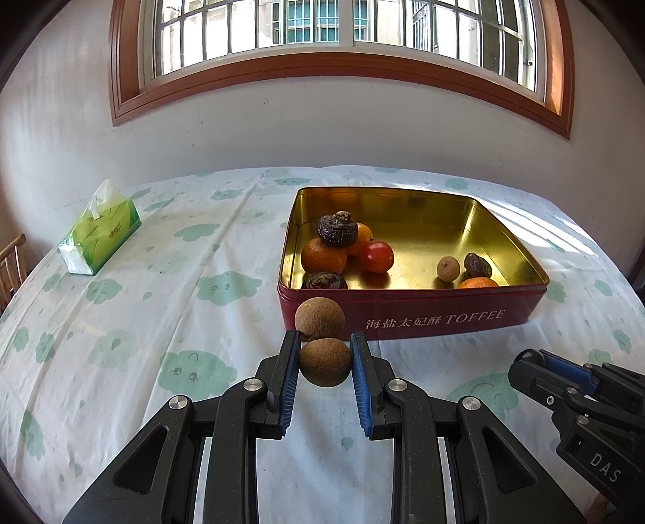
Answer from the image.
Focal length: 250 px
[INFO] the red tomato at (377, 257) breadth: 3 cm
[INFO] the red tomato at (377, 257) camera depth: 22 cm
